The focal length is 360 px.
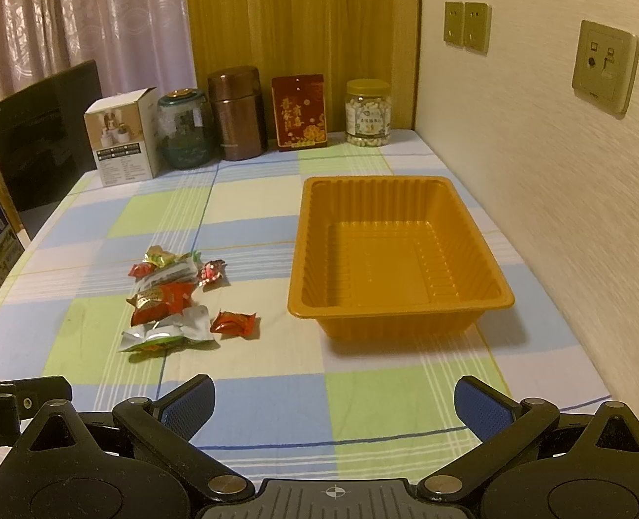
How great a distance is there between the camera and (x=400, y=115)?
83.2 centimetres

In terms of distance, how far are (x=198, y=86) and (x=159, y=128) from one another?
13.2 cm

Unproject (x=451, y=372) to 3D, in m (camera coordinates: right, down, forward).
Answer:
(0.128, 0.108, 0.331)

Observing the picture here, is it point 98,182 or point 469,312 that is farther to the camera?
point 98,182

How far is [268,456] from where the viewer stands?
276 millimetres

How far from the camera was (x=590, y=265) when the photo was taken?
0.32 m

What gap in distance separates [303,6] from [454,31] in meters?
0.32

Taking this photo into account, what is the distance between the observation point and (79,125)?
83.5cm

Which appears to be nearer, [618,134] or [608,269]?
[618,134]

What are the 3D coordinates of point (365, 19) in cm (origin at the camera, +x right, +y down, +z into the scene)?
(9.3, -52.8, 68.0)

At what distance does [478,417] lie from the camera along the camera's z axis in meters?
0.10

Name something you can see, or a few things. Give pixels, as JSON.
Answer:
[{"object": "empty orange plastic tray", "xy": [398, 302]}]

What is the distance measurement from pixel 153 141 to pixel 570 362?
0.82 m

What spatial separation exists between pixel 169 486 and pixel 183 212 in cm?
60.4

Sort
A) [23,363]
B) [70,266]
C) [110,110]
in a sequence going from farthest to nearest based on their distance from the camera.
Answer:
[110,110] → [70,266] → [23,363]

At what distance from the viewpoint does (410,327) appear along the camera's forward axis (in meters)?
0.35

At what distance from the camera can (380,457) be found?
0.27m

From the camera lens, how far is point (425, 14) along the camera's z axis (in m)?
0.66
